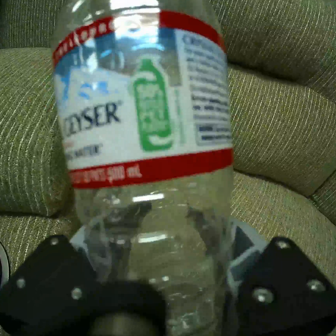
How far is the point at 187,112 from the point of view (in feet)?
0.211

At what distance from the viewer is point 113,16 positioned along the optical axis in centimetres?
5.8

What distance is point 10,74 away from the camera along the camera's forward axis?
236 millimetres

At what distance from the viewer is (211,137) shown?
70mm

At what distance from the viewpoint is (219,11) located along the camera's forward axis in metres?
0.291

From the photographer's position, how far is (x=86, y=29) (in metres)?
0.059

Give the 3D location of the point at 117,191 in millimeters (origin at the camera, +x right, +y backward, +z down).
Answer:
(-17, -64, 8)

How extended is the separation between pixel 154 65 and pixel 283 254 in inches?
3.22

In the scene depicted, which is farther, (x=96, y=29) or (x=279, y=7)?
(x=279, y=7)

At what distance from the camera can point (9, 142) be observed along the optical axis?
0.172m

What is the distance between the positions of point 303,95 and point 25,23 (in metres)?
0.654

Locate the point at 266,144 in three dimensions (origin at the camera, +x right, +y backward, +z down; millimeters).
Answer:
(196, -366, -46)

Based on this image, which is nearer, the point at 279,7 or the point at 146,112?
the point at 146,112

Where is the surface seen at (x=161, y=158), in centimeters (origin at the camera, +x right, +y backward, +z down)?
(-0.2, -6.2, -0.3)

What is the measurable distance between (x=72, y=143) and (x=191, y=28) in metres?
0.062

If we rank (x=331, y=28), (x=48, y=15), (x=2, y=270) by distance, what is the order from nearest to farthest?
(x=2, y=270)
(x=331, y=28)
(x=48, y=15)

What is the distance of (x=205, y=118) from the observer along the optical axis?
6.8 cm

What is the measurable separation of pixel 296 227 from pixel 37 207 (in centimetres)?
42.8

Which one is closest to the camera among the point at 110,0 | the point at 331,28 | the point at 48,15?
the point at 110,0

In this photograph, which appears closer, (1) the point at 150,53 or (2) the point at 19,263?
(1) the point at 150,53

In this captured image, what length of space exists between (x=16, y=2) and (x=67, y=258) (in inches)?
24.11

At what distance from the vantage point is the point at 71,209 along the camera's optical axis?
0.234 m

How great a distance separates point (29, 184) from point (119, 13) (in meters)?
0.187
